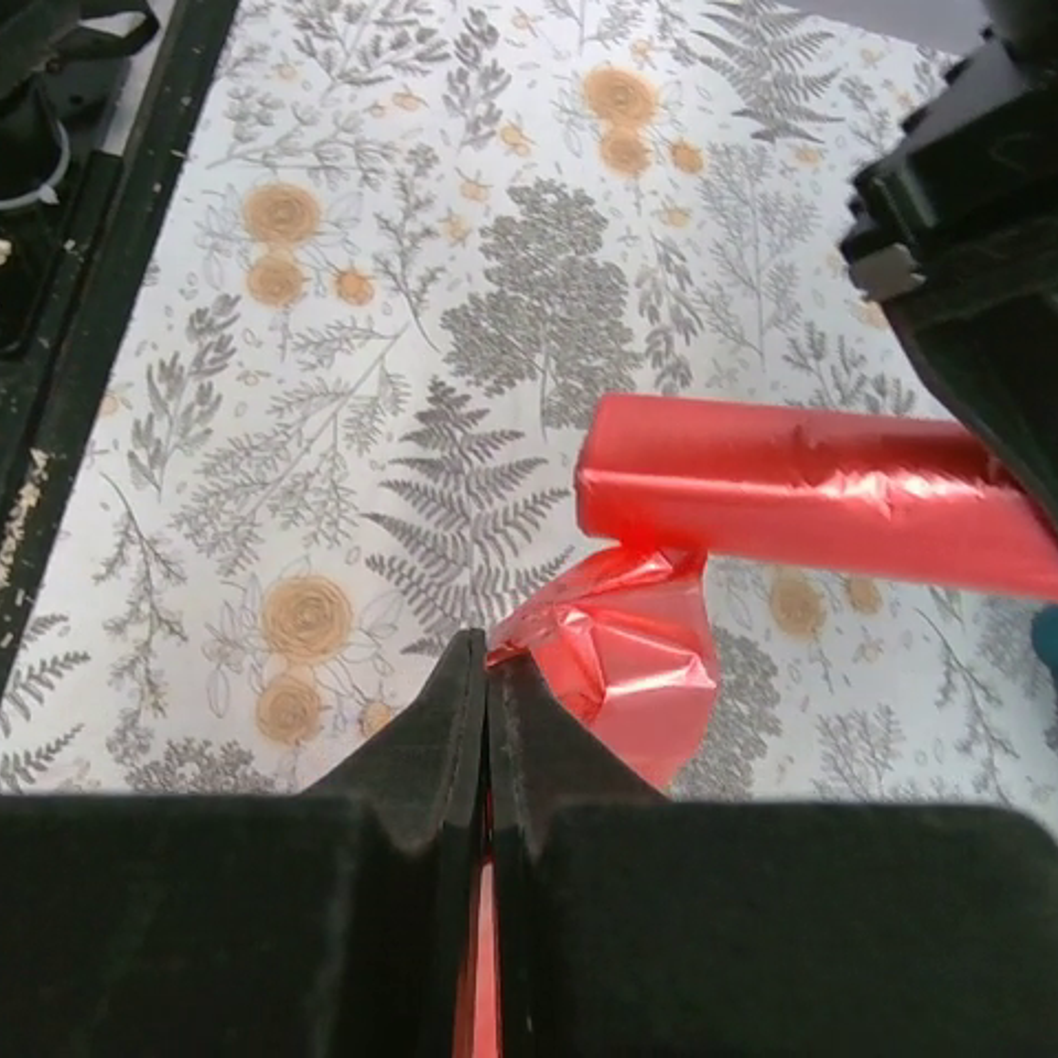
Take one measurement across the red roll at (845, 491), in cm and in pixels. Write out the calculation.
True span ≈ 9.2 cm
Opposite edges: (580, 458), (1042, 517)
Span in pixels = √((1042 − 580)² + (517 − 458)²) = 466 px
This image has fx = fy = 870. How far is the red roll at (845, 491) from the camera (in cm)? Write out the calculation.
Depth = focal length × true span ÷ span in pixels = 870 × 9.2 ÷ 466 = 17.2 cm
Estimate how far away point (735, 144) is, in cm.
52.3
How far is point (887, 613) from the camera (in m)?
0.441
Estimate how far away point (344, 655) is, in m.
0.385
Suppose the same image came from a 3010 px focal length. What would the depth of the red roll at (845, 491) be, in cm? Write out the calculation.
Depth = focal length × true span ÷ span in pixels = 3010 × 9.2 ÷ 466 = 59.4 cm
